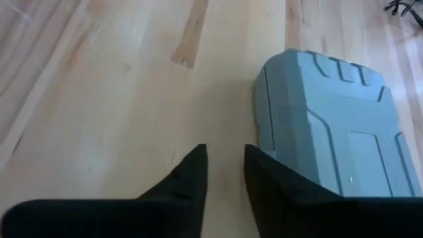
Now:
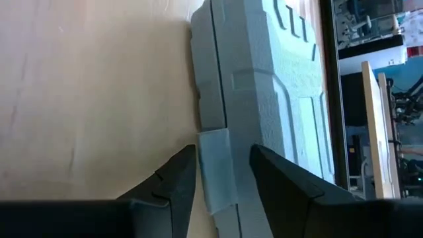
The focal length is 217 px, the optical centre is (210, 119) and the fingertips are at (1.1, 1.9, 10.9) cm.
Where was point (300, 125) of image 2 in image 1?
[348, 155]
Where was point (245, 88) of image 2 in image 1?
[285, 120]
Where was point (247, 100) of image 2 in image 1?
[286, 128]
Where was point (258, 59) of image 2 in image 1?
[294, 100]
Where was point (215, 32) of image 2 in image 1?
[267, 83]
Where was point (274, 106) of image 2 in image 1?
[307, 133]
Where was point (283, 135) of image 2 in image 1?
[316, 157]
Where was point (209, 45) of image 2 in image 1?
[264, 92]
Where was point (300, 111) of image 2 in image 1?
[350, 143]
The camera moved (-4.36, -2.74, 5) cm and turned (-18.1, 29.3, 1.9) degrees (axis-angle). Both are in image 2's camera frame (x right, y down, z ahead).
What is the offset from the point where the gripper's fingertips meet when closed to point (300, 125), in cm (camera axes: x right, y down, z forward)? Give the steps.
In image 1: (348, 155)
Lens distortion: small
Corrected for the turn = (348, 155) rotated by (18.1, -29.3, -1.9) degrees = (221, 82)
Shift in x = 221 - 300 = -79 px
Pixels from centre = 221 - 210 = 11 px
Depth = (focal length * move right - pixels from centre * move ahead) / shift = (217 * (-4.36) - 11 * 5) / (-79) = (-946.12 - 55) / (-79) = -1001.12 / (-79) = 12.7 cm
Right of the camera = (x - centre x) * depth / focal length = (300 - 210) * 12.7 / 217 = 5.3 cm
Down from the camera = (y - centre y) * depth / focal length = (125 - 119) * 12.7 / 217 = 0.4 cm
From the fingertips = (right, down, depth) - fingertips = (5.3, 0.4, 12.7) - (1.1, 1.9, 10.9) = (4.2, -1.5, 1.8) cm
Between the fingers? no
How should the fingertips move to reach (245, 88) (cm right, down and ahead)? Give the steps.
In image 1: (285, 120)
Lens distortion: small
Corrected for the turn = (285, 120) rotated by (18.1, -29.3, -1.9) degrees = (170, 48)
Shift in x = 170 - 245 = -75 px
Pixels from centre = 170 - 210 = -40 px
Depth = (focal length * move right - pixels from centre * move ahead) / shift = (217 * (-4.36) - (-40) * 5) / (-75) = (-946.12 - (-200)) / (-75) = -746.12 / (-75) = 9.9 cm
Right of the camera = (x - centre x) * depth / focal length = (245 - 210) * 9.9 / 217 = 1.6 cm
Down from the camera = (y - centre y) * depth / focal length = (88 - 119) * 9.9 / 217 = -1.4 cm
From the fingertips = (right, down, depth) - fingertips = (1.6, -1.4, 9.9) - (1.1, 1.9, 10.9) = (0.5, -3.3, -1.0) cm
Between the fingers? no
